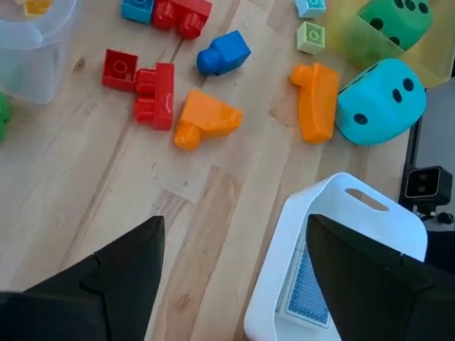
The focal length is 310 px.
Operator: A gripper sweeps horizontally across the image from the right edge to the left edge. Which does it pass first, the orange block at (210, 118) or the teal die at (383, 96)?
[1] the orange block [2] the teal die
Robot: 2
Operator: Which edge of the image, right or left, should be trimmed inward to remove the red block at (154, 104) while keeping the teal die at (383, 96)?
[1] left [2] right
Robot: 1
